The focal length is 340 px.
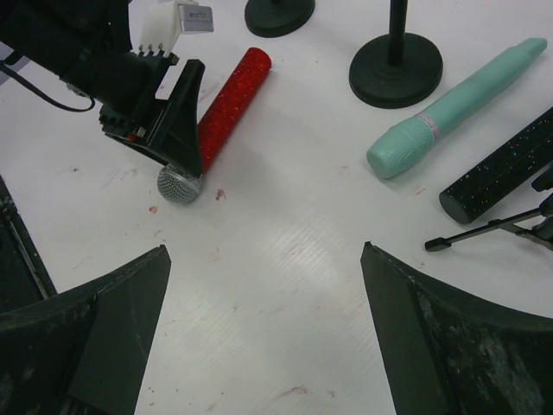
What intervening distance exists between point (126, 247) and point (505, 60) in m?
0.48

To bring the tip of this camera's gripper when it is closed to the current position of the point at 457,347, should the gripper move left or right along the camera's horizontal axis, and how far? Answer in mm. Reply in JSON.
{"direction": "right", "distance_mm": 44}

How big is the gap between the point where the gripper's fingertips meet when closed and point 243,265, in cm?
23.1

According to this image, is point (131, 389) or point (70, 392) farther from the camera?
point (131, 389)

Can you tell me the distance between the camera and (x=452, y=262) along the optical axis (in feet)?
1.05

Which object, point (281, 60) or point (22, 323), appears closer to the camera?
point (22, 323)

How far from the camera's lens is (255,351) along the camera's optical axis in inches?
13.18

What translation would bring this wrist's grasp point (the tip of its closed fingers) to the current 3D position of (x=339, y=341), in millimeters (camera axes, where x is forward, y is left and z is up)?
(170, -63, -105)

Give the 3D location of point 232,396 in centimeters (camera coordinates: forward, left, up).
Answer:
(32.3, 4.5, -18.0)

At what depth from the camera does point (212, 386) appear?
332 mm

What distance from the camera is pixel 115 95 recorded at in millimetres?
306

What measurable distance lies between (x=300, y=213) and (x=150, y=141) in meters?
0.17

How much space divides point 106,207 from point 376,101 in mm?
375

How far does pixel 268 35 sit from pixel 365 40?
144 mm

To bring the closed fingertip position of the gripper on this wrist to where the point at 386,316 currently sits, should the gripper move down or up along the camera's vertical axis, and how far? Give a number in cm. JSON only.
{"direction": "down", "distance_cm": 1.7}

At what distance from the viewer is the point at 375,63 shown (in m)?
0.41

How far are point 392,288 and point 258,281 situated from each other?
264 mm

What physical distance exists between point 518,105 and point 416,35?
0.15 meters

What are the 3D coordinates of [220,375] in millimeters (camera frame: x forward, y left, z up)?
(334, 58, -165)

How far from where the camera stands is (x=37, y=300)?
16.79 inches

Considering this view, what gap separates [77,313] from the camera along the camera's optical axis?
0.08 meters

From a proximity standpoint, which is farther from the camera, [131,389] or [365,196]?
[365,196]

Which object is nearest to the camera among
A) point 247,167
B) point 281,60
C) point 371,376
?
point 371,376

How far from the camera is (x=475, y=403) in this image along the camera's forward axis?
69mm

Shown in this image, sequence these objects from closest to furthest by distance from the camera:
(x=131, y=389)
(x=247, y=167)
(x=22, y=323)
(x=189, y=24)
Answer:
(x=22, y=323) < (x=131, y=389) < (x=189, y=24) < (x=247, y=167)

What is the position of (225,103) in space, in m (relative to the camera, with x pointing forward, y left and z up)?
(0.428, 0.067, 0.134)

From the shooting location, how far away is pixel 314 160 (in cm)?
40.3
